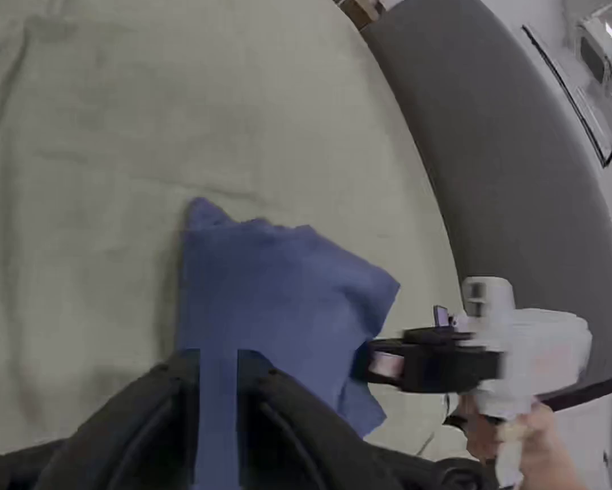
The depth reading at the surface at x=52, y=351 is 12 cm.
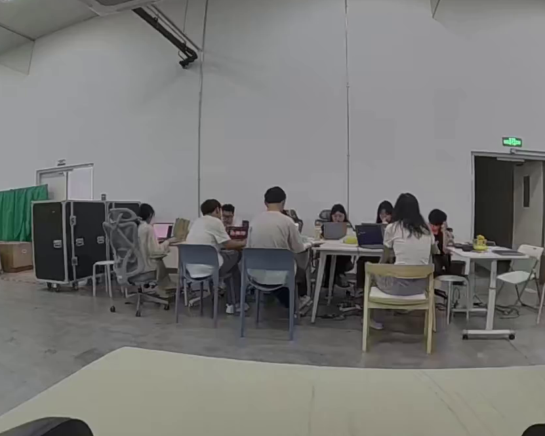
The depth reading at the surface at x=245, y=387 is 119 cm.
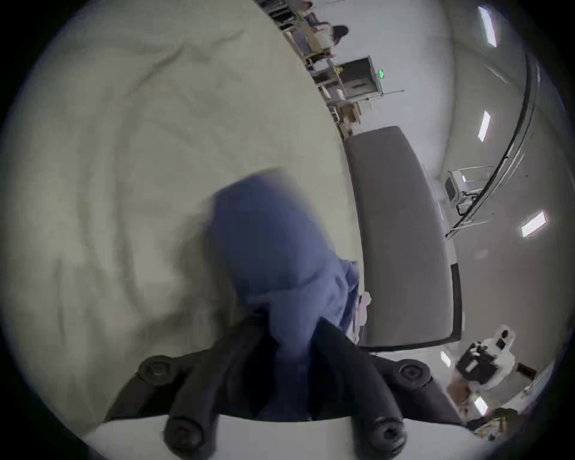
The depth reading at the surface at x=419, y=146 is 615 cm.
